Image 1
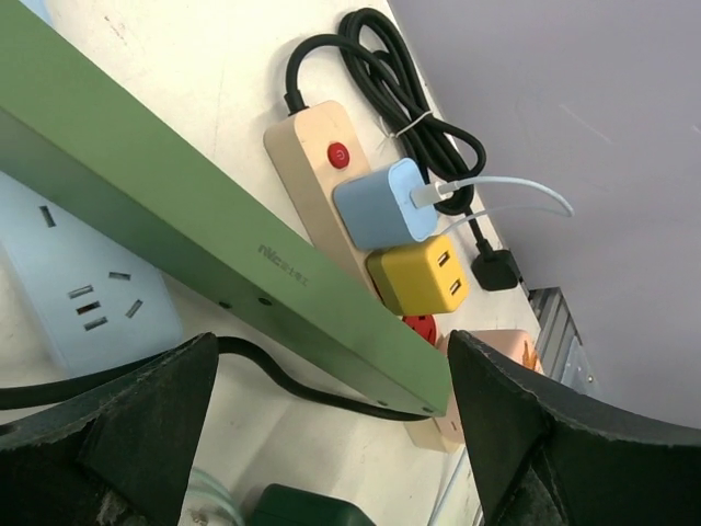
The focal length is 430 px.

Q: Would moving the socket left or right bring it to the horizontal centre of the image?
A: right
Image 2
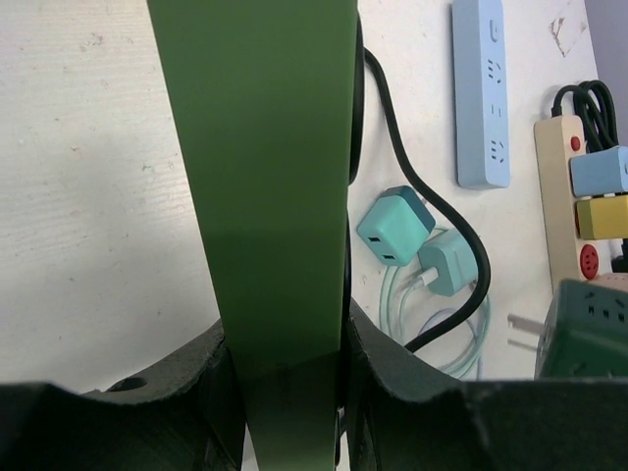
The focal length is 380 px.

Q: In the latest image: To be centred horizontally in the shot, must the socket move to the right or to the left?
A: left
